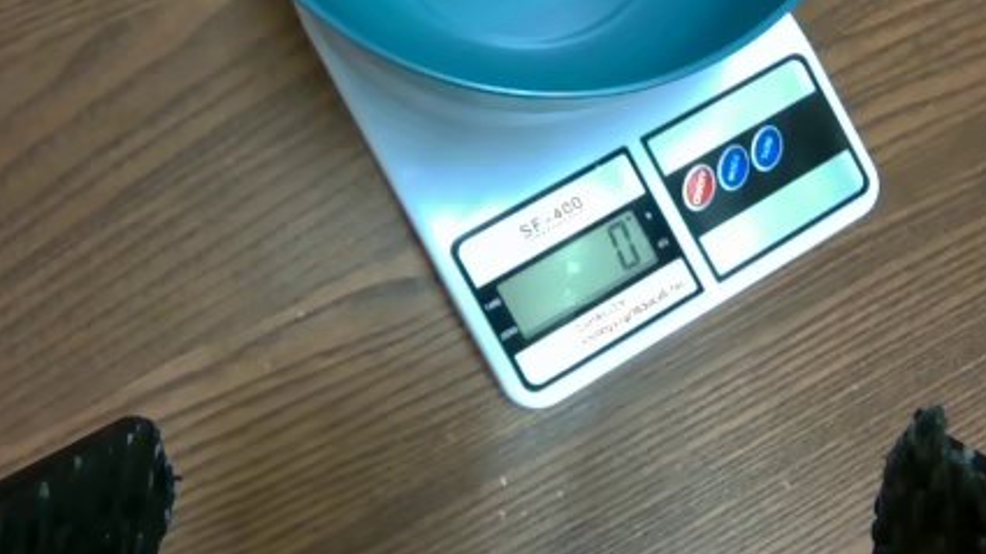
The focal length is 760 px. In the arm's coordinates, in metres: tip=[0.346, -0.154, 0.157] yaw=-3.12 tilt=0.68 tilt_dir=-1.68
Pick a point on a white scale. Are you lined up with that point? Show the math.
White scale: pixel (606, 209)
Going straight down, the gripper lands at: (485, 398)
Offset right in the image ≈ 0.037 m
Offset up in the image ≈ 0.061 m
Image right, in the arm's axes = (cos(yaw), sin(yaw)) = (cos(-3.12), sin(-3.12)) = (-1.000, -0.022)
Image up, in the arm's axes = (-sin(yaw), cos(yaw)) = (0.022, -1.000)
Move = offset right * image right + offset up * image up = 0.037 * (-1.000, -0.022) + 0.061 * (0.022, -1.000) = (-0.036, -0.062) m
New position = tip + move = (0.346, -0.154) + (-0.036, -0.062) = (0.310, -0.216) m
Length of the move = sqrt((-0.036)^2 + (-0.062)^2) = 0.072 m
Lined up (within 0.02 m)? 0.072 >= 0.02, so no
